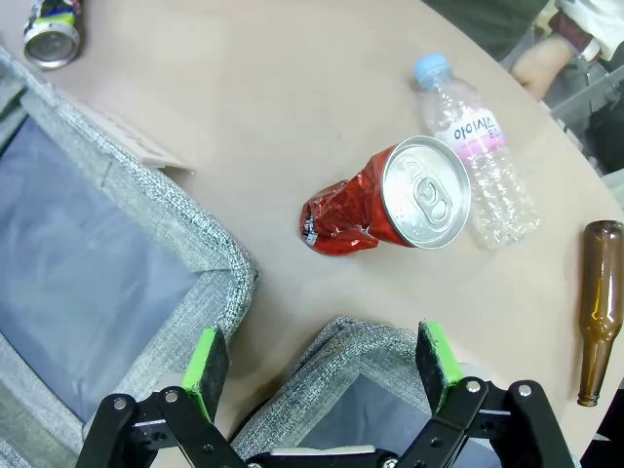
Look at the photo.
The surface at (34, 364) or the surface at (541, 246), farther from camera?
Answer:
the surface at (541, 246)
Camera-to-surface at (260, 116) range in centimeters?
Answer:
26.7 cm
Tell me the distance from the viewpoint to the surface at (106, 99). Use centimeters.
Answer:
25.0 cm
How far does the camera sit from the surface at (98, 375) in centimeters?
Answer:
21.7 cm
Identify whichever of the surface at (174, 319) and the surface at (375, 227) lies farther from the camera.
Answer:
the surface at (174, 319)
